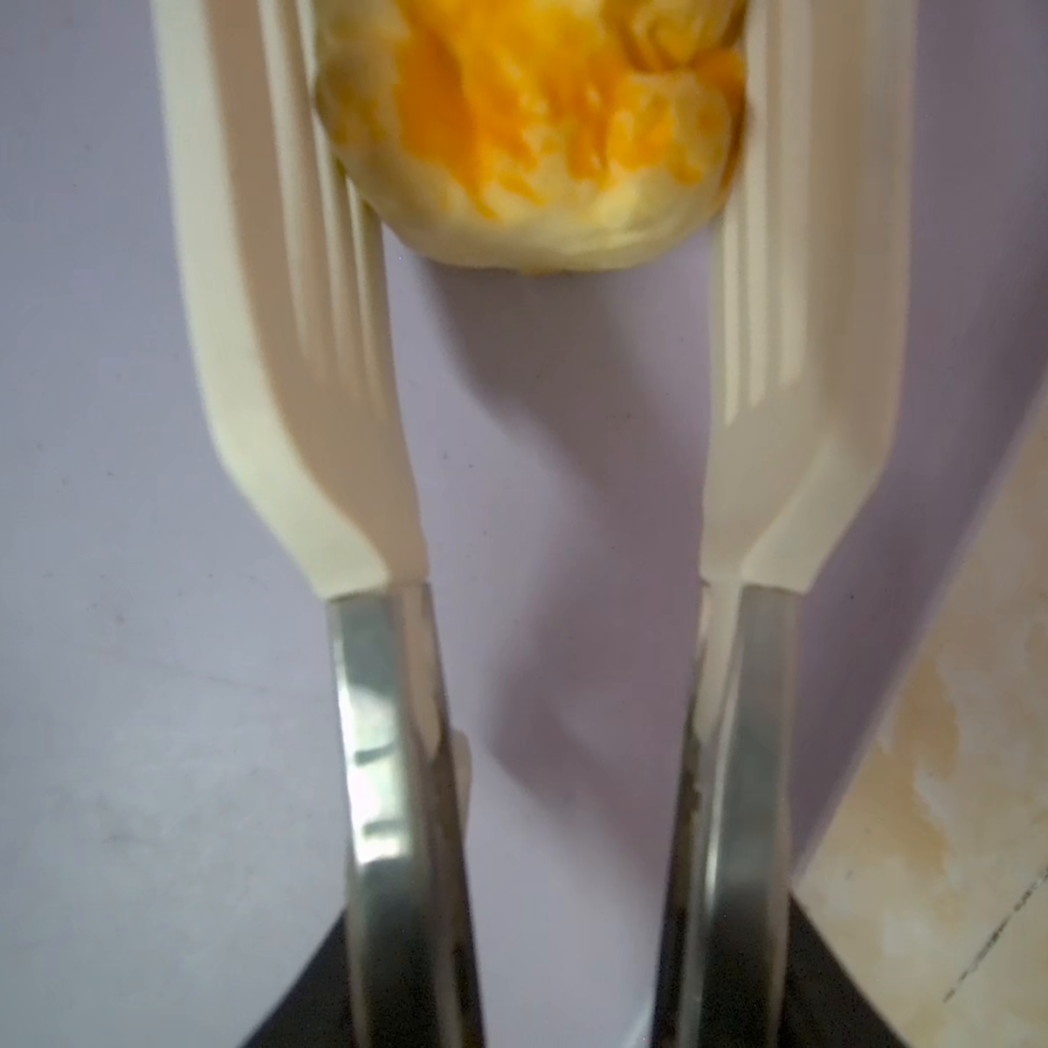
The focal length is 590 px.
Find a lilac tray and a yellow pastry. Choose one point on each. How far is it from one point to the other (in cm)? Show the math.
Lilac tray: at (27, 823), depth ~ 10.6 cm
Yellow pastry: at (534, 128), depth ~ 6.8 cm
Gap in the image plane ~ 13.3 cm
Depth gap = 10.6 - 6.8 = 3.8 cm
Distance = sqrt(gap in the image plane**2 + depth gap**2) = sqrt(13.3**2 + 3.8**2) = 13.8 cm
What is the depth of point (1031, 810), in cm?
13.9
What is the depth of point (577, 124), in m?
0.07
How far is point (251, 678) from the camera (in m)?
0.11
